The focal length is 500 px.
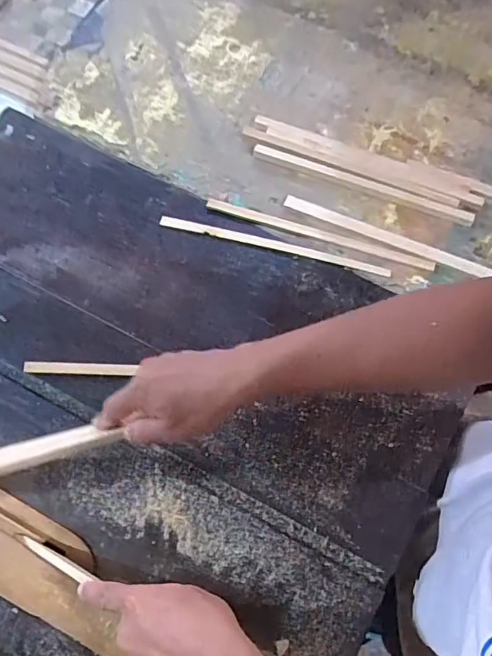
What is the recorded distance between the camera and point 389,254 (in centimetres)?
68.3

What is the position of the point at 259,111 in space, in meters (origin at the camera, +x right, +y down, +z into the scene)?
(0.021, -0.295, 0.779)

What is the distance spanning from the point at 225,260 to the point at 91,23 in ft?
1.522

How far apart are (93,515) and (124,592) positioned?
174 mm

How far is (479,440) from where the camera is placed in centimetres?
57.0

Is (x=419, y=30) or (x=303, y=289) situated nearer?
(x=303, y=289)

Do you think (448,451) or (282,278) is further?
(282,278)

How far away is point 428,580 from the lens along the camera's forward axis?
49.1cm

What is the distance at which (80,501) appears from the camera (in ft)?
1.773

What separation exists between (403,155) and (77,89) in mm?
485

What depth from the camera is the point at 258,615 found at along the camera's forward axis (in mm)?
487

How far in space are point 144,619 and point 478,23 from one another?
38.90 inches

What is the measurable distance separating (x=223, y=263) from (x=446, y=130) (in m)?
0.390

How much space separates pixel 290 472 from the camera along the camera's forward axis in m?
0.555

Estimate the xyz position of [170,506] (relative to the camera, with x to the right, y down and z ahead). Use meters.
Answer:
(-0.085, 0.205, 0.537)

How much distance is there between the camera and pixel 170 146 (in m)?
0.765

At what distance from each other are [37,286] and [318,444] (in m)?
0.410

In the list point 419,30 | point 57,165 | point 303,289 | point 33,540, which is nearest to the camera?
point 33,540

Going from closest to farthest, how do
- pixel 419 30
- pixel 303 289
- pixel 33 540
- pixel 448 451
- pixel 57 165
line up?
pixel 33 540 < pixel 448 451 < pixel 303 289 < pixel 57 165 < pixel 419 30

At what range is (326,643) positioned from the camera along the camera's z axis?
18.57 inches

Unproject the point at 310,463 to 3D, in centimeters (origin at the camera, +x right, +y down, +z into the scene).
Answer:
(7.6, 16.1, 56.1)

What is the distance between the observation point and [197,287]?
65.4cm
